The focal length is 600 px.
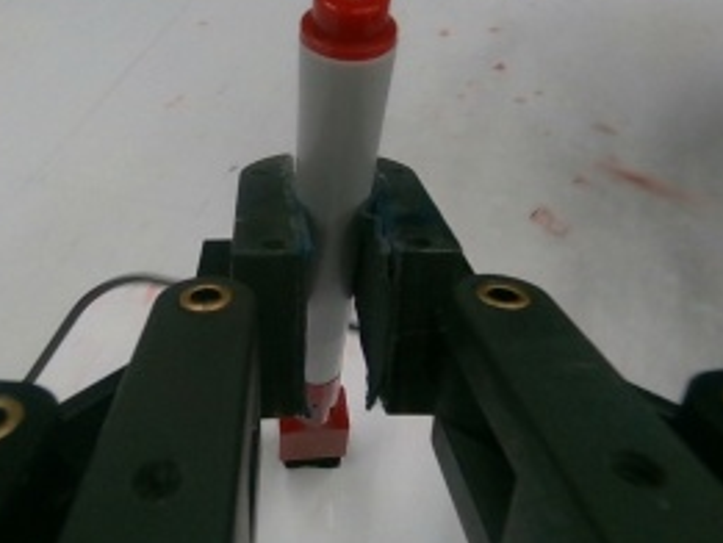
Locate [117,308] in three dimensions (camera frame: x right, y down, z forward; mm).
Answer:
(-76, 12, 180)

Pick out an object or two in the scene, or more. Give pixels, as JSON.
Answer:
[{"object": "white marker", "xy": [342, 150]}]

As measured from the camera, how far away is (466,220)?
0.720 ft

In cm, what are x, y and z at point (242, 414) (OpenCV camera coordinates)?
(-1.1, 1.3, 5.5)

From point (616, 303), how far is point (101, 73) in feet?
0.791

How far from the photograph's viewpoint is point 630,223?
0.224m

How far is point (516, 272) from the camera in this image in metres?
0.204

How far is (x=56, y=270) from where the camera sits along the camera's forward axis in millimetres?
192

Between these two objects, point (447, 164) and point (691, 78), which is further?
point (691, 78)

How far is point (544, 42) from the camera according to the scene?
0.308 meters

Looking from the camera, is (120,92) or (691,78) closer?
(120,92)

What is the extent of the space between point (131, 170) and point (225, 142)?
0.131ft

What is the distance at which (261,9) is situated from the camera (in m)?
0.320

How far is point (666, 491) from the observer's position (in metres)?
0.048

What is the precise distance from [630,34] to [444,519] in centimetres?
27.3

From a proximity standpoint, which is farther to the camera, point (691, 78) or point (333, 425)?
point (691, 78)

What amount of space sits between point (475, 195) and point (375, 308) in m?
0.149

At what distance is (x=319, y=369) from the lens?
0.374 ft
